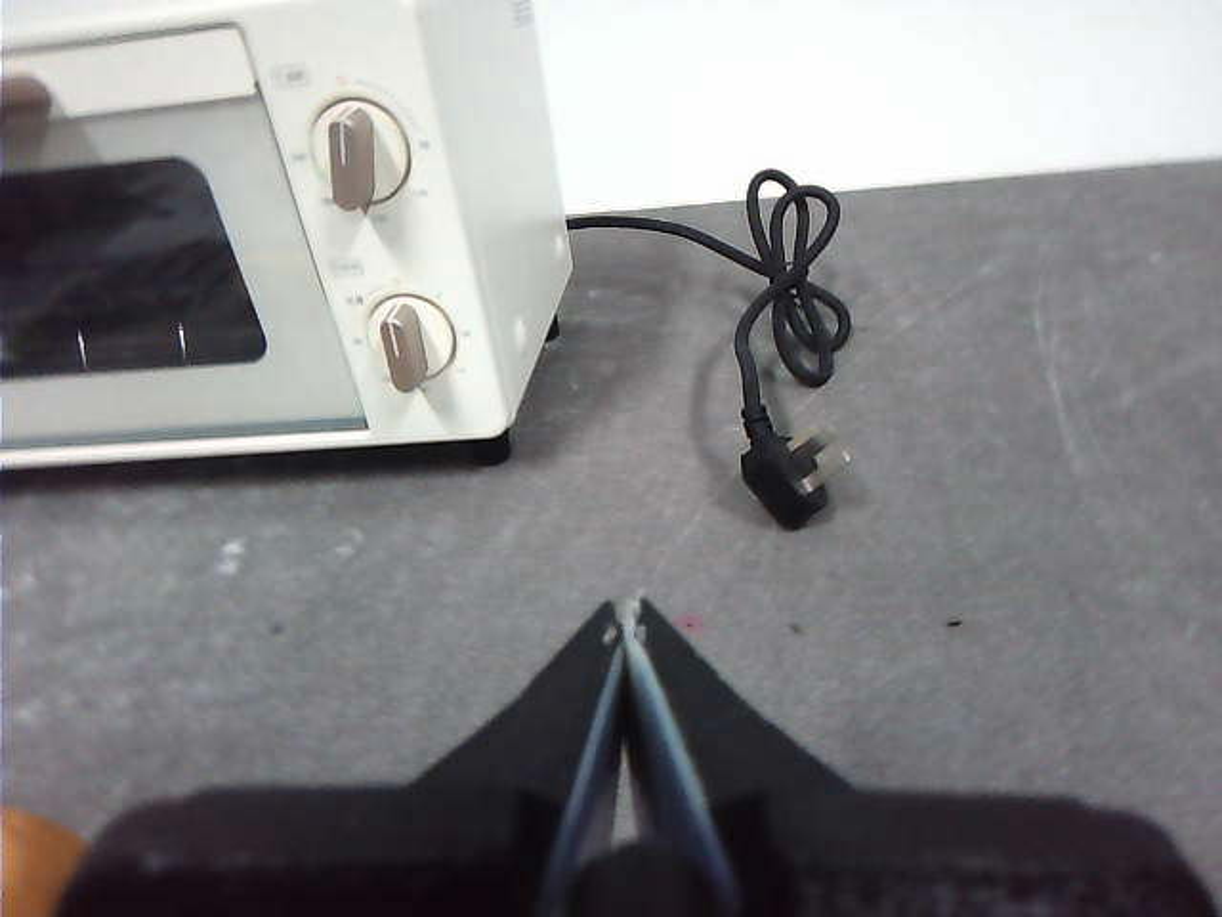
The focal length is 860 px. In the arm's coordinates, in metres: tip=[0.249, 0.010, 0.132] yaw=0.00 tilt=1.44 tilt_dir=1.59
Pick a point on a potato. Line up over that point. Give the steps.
Potato: pixel (31, 849)
Going straight down, the gripper lands: below the image
Gap right in the image ≈ -0.146 m
Gap up in the image ≈ 0.025 m
Image right, in the arm's axes = (cos(yaw), sin(yaw)) = (cos(0.00), sin(0.00)) = (1.000, 0.000)
Image up, in the arm's axes = (-sin(yaw), cos(yaw)) = (0.000, 1.000)
Move = gap right × image right + gap up × image up = -0.146 × (1.000, 0.000) + 0.025 × (0.000, 1.000) = (-0.146, 0.025) m
Target = tip + move = (0.249, 0.010) + (-0.146, 0.025) = (0.103, 0.035) m
Distance to move = √((-0.146)² + 0.025²) = 0.148 m
Lined up before moving (within 0.02 m)? 0.148 ≥ 0.02, so no
